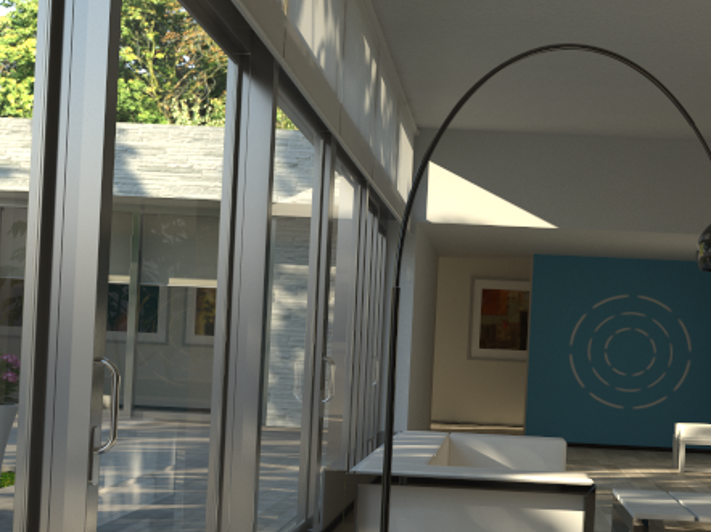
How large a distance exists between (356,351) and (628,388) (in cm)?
774

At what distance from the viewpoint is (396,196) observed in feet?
36.9

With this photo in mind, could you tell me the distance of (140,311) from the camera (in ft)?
13.4

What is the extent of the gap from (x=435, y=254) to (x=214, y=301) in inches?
461

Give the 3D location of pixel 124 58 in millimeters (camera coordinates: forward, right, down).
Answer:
(3839, -603, -542)

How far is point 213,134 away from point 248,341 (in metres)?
0.82

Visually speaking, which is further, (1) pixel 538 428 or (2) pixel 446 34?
(1) pixel 538 428

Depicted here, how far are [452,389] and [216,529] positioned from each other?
1499 centimetres

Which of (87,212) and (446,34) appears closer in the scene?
(87,212)

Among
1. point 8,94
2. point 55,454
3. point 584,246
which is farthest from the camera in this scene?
point 584,246

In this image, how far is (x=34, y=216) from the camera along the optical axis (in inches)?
135

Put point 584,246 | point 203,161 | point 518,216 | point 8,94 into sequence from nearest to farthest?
1. point 8,94
2. point 203,161
3. point 518,216
4. point 584,246

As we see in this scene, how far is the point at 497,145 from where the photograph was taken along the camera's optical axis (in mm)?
12992

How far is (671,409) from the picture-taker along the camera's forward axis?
16.0 m

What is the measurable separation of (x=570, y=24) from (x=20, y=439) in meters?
6.01

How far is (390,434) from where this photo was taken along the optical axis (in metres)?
3.99

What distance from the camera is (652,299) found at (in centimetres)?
1614

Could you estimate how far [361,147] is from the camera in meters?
8.40

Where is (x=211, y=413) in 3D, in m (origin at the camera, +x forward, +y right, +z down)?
(5.14, -0.51, 0.53)

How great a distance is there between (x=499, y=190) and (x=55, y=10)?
31.7 feet

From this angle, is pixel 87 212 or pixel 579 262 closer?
pixel 87 212

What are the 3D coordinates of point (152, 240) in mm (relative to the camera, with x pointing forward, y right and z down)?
(4197, -586, -72)

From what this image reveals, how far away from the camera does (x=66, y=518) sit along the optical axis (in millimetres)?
3471
